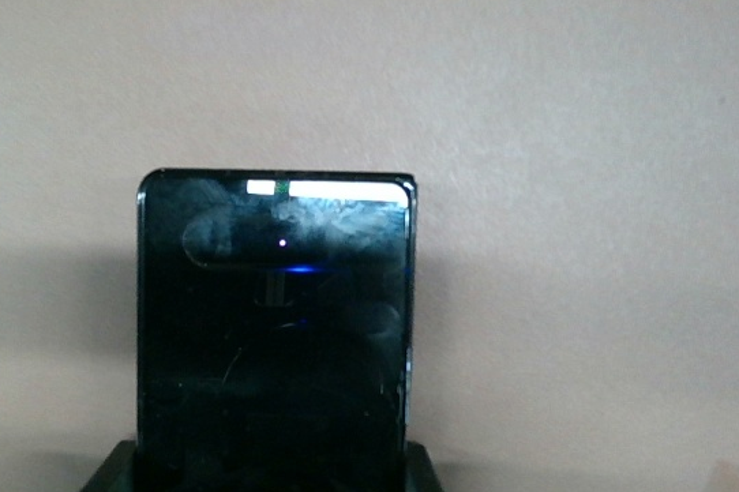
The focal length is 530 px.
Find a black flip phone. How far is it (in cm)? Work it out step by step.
Pixel: (274, 275)
Endpoints: (138, 382), (408, 382)
Size in pixels = 408 − 138 = 270 px
True size ≈ 6.9 cm
Depth = focal length × true size ÷ size in pixels = 530 × 6.9 ÷ 270 = 13.5 cm
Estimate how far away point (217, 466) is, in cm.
13.6
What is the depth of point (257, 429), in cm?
13.5
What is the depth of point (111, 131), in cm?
14.9
